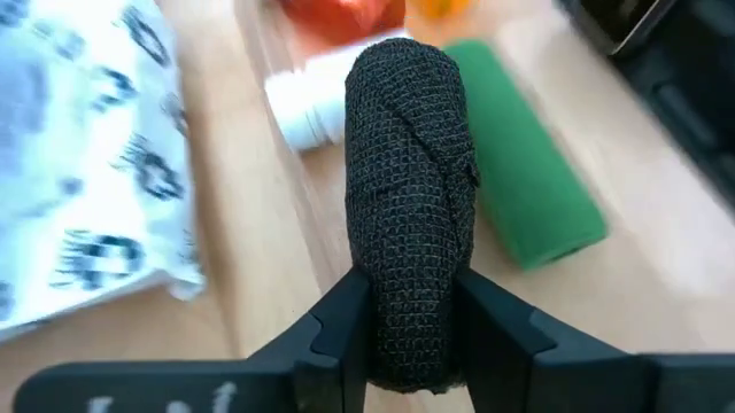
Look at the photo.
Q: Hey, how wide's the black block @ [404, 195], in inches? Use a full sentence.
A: Measured across, the black block @ [404, 195] comes to 1.4 in.
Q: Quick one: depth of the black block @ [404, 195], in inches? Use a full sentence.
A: From where the picture was taken, the black block @ [404, 195] is about 3.9 in away.
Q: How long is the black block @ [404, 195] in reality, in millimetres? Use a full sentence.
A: The overall length of the black block @ [404, 195] works out to 99 mm.
